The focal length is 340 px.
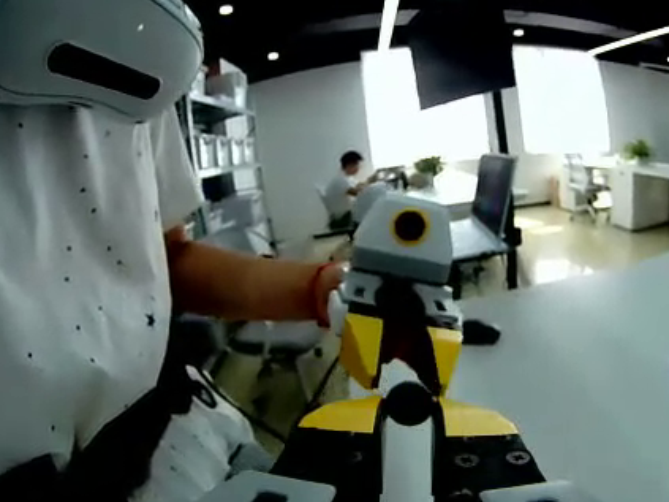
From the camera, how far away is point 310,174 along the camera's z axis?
443.5cm

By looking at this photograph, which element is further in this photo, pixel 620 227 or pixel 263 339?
pixel 620 227

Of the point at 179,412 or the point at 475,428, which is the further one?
the point at 179,412

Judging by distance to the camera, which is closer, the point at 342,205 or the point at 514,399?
the point at 514,399

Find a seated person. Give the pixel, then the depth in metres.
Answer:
(348, 182), 3.299 metres

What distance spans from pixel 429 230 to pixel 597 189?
4.447m

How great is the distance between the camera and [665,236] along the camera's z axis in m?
2.286

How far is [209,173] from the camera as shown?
2114mm

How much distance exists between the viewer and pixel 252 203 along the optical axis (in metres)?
2.911

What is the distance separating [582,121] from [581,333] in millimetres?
5013

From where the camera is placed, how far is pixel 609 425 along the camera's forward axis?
1.024 feet

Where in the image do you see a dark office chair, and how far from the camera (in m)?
[492,208], 0.887 m

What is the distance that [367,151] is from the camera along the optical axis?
425.4cm

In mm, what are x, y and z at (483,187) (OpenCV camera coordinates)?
(478, -206, 997)

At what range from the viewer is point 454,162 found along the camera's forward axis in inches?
162.35

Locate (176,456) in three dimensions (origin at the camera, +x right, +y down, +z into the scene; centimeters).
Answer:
(-12.7, 15.1, 19.8)

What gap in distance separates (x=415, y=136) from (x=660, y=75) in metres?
4.880

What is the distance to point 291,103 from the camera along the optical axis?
13.940 feet

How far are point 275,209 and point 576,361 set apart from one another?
4405mm
